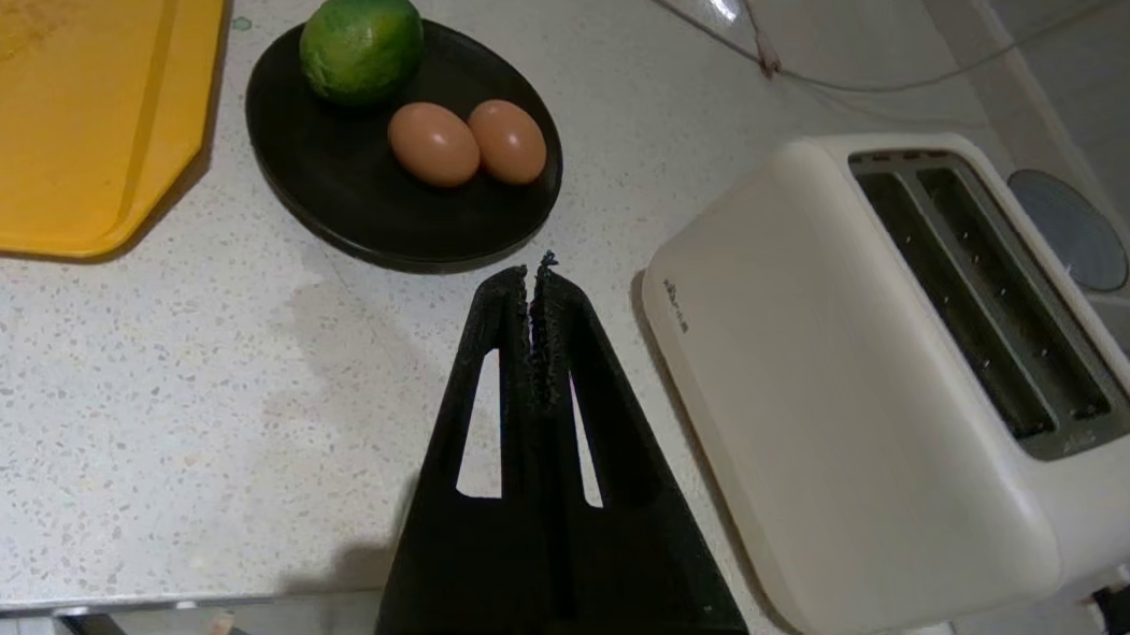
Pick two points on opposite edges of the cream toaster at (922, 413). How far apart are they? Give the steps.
Real size ≈ 20.8 cm
Endpoints: (804, 137), (1005, 606)
Size in pixels = √((1005 - 804)² + (606 - 137)²) = 510 px
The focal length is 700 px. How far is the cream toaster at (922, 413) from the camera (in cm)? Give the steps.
Depth = focal length × real size / size in pixels = 700 × 20.8 / 510 = 28.5 cm
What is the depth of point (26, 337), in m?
0.33
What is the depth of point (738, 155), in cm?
55.6
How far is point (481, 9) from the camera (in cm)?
53.8
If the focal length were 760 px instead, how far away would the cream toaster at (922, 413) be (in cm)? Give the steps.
Depth = focal length × real size / size in pixels = 760 × 20.8 / 510 = 31.0 cm
